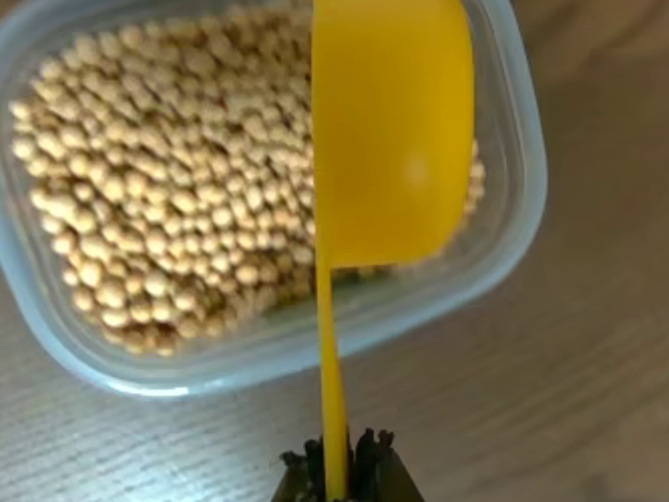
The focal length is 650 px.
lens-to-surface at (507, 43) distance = 19.7 cm.
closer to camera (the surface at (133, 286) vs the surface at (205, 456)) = The surface at (133, 286).
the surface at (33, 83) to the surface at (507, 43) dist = 13.6 cm.
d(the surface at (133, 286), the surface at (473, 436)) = 17.0 cm.
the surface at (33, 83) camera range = 17.8 cm.
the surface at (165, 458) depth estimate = 25.5 cm.
